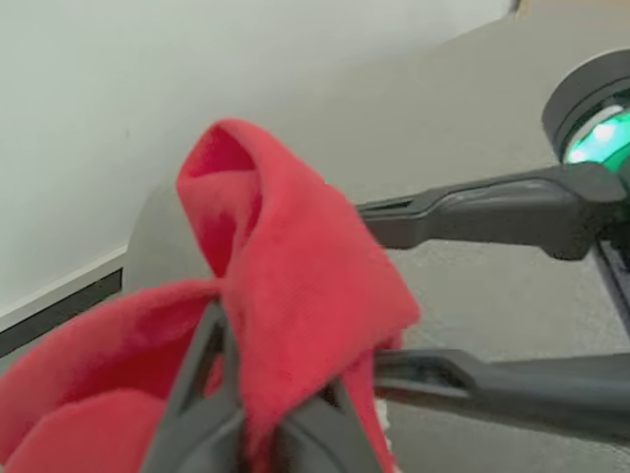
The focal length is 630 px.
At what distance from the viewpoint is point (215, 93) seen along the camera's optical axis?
942 millimetres

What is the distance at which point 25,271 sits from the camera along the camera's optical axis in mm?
777

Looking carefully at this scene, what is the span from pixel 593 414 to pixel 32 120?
2.287 feet

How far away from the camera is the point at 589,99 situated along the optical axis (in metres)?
0.210

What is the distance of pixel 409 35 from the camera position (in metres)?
1.364

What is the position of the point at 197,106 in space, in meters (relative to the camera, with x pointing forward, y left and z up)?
(0.920, 0.172, 0.191)

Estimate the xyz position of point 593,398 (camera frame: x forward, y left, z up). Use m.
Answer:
(0.144, -0.061, -0.036)

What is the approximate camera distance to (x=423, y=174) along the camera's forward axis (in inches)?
22.34

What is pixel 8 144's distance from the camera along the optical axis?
0.684 m

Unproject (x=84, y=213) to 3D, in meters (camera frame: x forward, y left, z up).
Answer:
(0.822, 0.310, 0.032)

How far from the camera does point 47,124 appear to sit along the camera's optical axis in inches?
28.30

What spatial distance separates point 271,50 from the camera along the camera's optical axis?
3.315 ft

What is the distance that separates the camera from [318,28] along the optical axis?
1.086 meters
